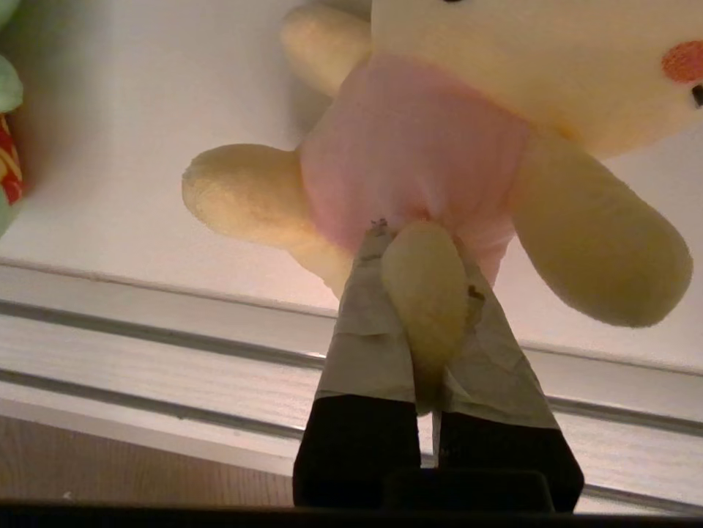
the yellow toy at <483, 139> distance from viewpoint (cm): 12.0
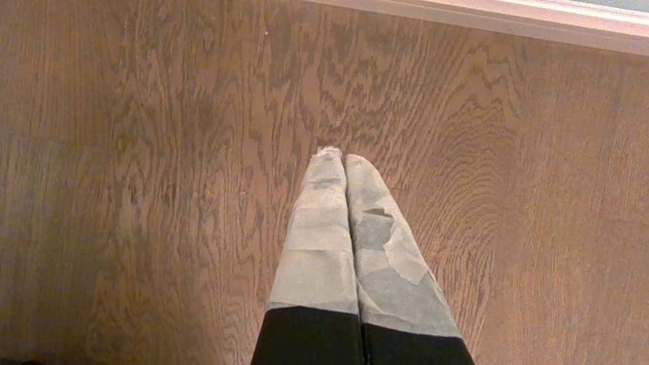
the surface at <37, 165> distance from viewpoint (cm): 52.0
